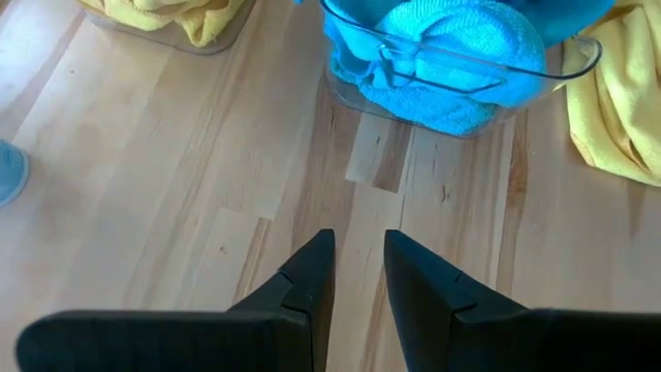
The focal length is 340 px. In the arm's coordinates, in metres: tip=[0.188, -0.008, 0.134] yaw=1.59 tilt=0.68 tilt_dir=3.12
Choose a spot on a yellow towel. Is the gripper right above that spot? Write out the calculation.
Yellow towel: pixel (614, 96)
Where the gripper would land: (341, 278)
Gap right in the picture ≈ 0.226 m
Gap up in the picture ≈ 0.143 m
Picture right, in the arm's axes = (cos(yaw), sin(yaw)) = (cos(1.59), sin(1.59)) = (-0.019, 1.000)
Picture up, in the arm's axes = (-sin(yaw), cos(yaw)) = (-1.000, -0.019)
Move = gap right × picture right + gap up × picture up = 0.226 × (-0.019, 1.000) + 0.143 × (-1.000, -0.019) = (-0.147, 0.223) m
Target = tip + move = (0.188, -0.008) + (-0.147, 0.223) = (0.041, 0.215) m
Distance to move = √((-0.147)² + 0.223²) = 0.267 m
Lined up (within 0.02 m)? 0.267 ≥ 0.02, so no
